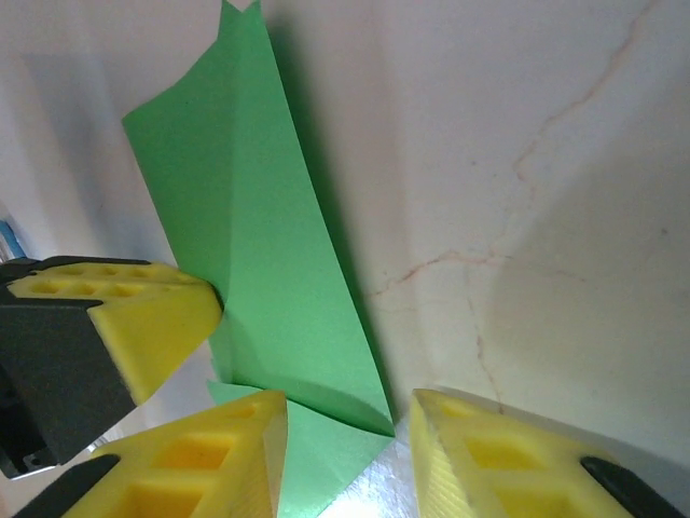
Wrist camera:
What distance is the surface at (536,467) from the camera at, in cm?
6.5 cm
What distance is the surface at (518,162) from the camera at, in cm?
6.6 cm
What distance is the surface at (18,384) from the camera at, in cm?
12.7 cm
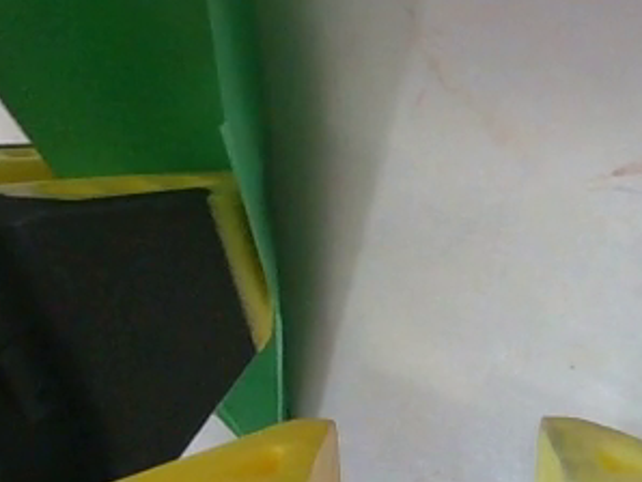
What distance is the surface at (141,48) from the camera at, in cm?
18.6 cm
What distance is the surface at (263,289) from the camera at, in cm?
17.4 cm
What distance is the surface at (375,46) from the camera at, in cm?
15.0 cm
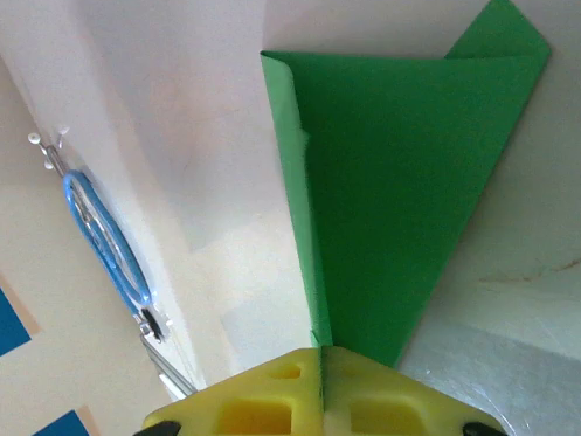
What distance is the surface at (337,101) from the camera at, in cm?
9.6 cm
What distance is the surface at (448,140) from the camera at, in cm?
8.6 cm
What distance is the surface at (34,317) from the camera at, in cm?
64.8 cm
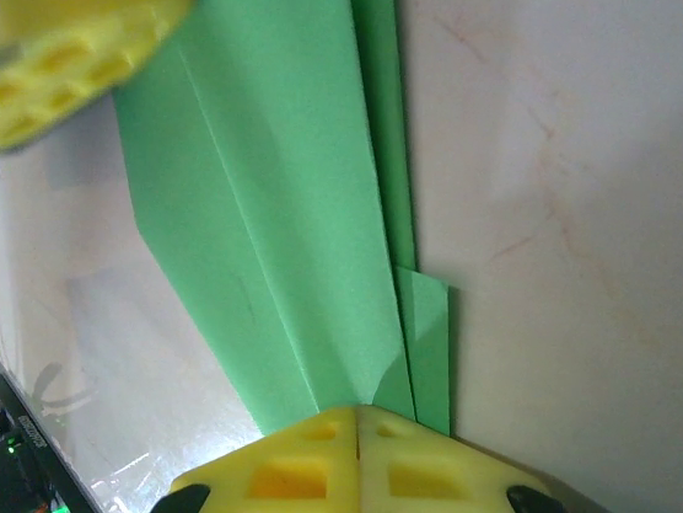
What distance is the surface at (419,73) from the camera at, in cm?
6.7 cm
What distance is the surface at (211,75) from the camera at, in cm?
9.9 cm
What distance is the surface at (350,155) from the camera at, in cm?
7.8 cm
